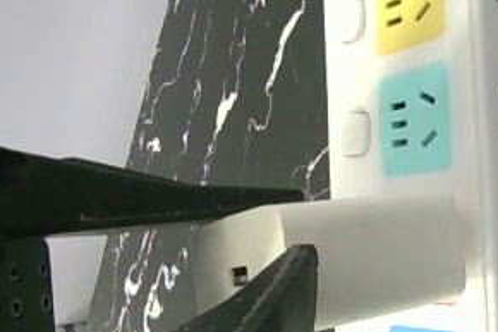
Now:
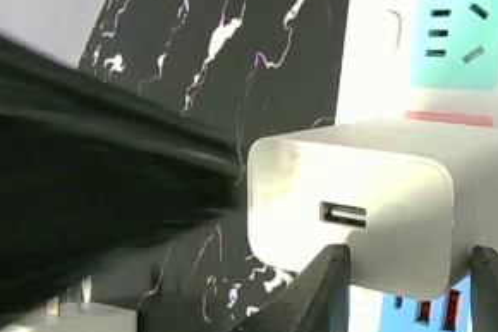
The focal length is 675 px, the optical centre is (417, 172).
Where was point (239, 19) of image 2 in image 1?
[235, 93]
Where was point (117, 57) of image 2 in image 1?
[155, 140]
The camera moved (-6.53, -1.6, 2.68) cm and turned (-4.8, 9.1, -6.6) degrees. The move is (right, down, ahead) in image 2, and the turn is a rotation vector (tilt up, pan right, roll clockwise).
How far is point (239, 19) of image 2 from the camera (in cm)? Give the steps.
Match in image 1: (235, 93)
Lens distortion: small
Corrected for the turn = (235, 93) rotated by (4.8, -9.1, 6.6) degrees = (125, 0)
Disparity in x = 125 − 239 = -114 px
Pixels from centre = 125 − 417 = -292 px
Depth = (focal length × move right − pixels from centre × move ahead) / disparity = (675 × (-6.53) − (-292) × 2.68) / (-114) = (-4407.75 − (-782.56)) / (-114) = -3625.19 / (-114) = 31.8 cm
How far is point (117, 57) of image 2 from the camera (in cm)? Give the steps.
Match in image 1: (155, 140)
Lens distortion: small
Corrected for the turn = (155, 140) rotated by (4.8, -9.1, 6.6) degrees = (29, 39)
Disparity in x = 29 − 117 = -88 px
Pixels from centre = 29 − 417 = -388 px
Depth = (focal length × move right − pixels from centre × move ahead) / disparity = (675 × (-6.53) − (-388) × 2.68) / (-88) = (-4407.75 − (-1039.84)) / (-88) = -3367.91 / (-88) = 38.3 cm
